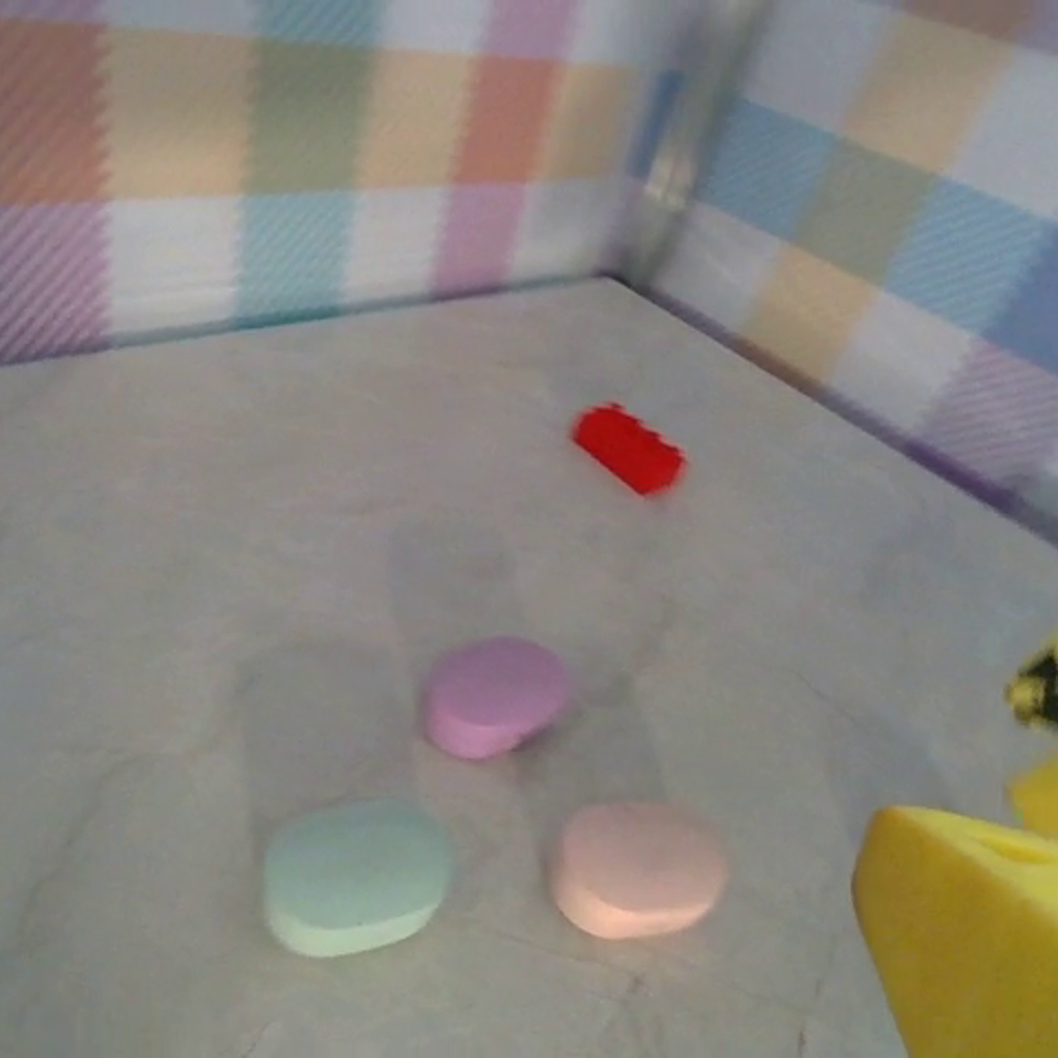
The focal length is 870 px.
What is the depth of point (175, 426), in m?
0.463
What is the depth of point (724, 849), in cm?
32.5
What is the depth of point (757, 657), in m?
0.417
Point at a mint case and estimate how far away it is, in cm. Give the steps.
Position in the image: (358, 876)
Opposite edges: (263, 894), (452, 859)
Span in pixels = sqrt((452 - 263)^2 + (894 - 859)^2) = 192 px
Real span ≈ 5.9 cm
Distance from the camera = focal length * real span / span in pixels = 870 * 5.9 / 192 = 26.7 cm
